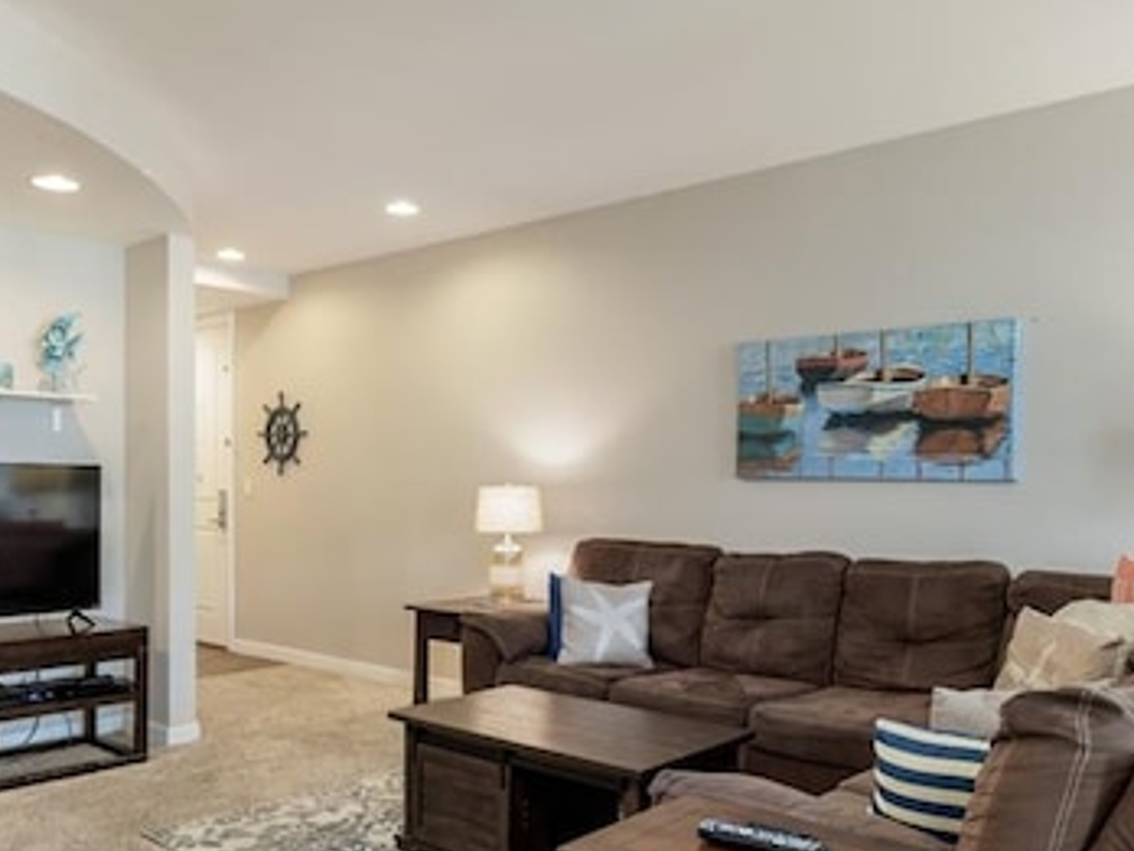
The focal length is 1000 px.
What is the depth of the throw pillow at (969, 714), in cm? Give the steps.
Edges: (928, 704), (1002, 717)
Actual size ≈ 16.8 cm
Apparent size = √((1002 − 928)² + (717 − 704)²) = 75 px
Depth = focal length × actual size / apparent size = 1000 × 16.8 / 75 = 224.0 cm
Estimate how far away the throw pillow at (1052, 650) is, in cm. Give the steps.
Edges: (1004, 650), (1125, 650)
Actual size ≈ 34.6 cm
Apparent size = 1125 − 1004 = 121 px
Depth = focal length × actual size / apparent size = 1000 × 34.6 / 121 = 286.0 cm
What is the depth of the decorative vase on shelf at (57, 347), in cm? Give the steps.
Edges: (60, 314), (60, 391)
Actual size ≈ 36.1 cm
Apparent size = 391 − 314 = 77 px
Depth = focal length × actual size / apparent size = 1000 × 36.1 / 77 = 468.8 cm
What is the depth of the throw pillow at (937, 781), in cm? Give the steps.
Edges: (872, 728), (984, 767)
Actual size ≈ 22.7 cm
Apparent size = √((984 − 872)² + (767 − 728)²) = 119 px
Depth = focal length × actual size / apparent size = 1000 × 22.7 / 119 = 190.8 cm
